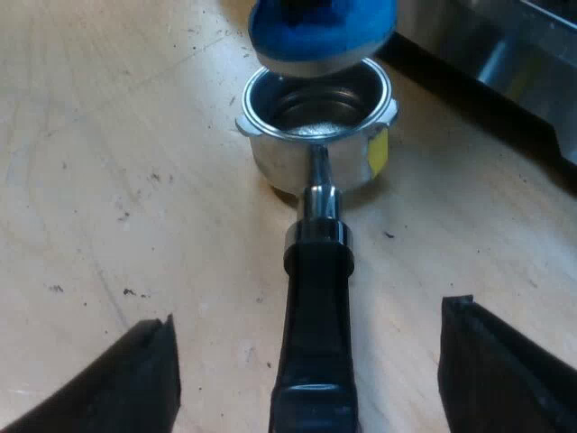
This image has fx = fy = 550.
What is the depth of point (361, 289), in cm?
21.3
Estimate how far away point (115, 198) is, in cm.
23.8
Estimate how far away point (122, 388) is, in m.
0.086
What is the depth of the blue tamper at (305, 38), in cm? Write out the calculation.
True size ≈ 4.4 cm
Edges: (251, 38), (388, 38)
Apparent size = 388 - 251 = 137 px
Distance from the camera = focal length × true size / apparent size = 550 × 4.4 / 137 = 17.7 cm
